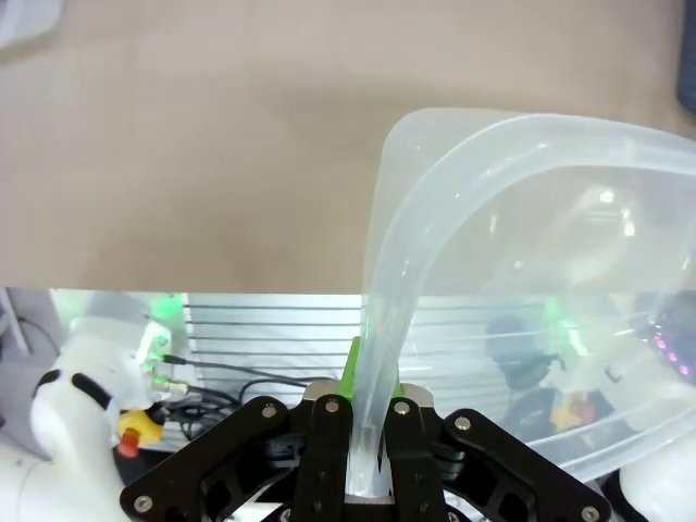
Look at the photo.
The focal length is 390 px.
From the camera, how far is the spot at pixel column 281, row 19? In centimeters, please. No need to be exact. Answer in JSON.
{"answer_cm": 28}
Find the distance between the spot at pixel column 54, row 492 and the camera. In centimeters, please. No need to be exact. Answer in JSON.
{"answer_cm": 26}
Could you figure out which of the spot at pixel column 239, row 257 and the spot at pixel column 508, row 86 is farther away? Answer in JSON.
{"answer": "spot at pixel column 239, row 257"}
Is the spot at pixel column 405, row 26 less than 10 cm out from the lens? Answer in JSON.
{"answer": false}
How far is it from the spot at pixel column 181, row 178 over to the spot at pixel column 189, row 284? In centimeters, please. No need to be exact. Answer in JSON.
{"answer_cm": 11}
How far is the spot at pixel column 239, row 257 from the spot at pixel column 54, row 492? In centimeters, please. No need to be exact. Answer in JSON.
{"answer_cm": 32}
